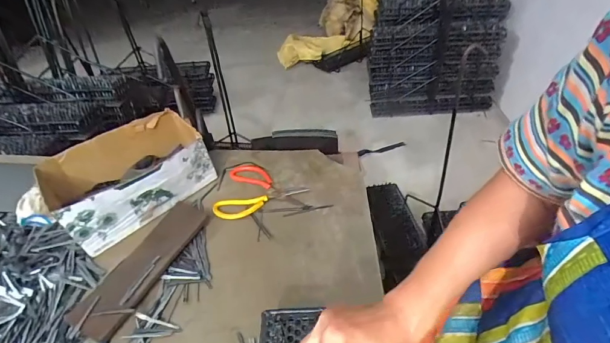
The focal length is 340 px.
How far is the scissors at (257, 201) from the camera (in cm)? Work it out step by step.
Edges: (224, 219), (302, 187)
True size across the view ≈ 17.6 cm
Apparent size = √((302 - 224)² + (219 - 187)²) = 84 px
Depth = focal length × true size / apparent size = 340 × 17.6 / 84 = 71.2 cm
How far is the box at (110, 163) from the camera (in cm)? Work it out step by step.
Edges: (49, 214), (203, 143)
True size across the view ≈ 35.1 cm
Apparent size = √((203 - 49)² + (214 - 143)²) = 170 px
Depth = focal length × true size / apparent size = 340 × 35.1 / 170 = 70.2 cm
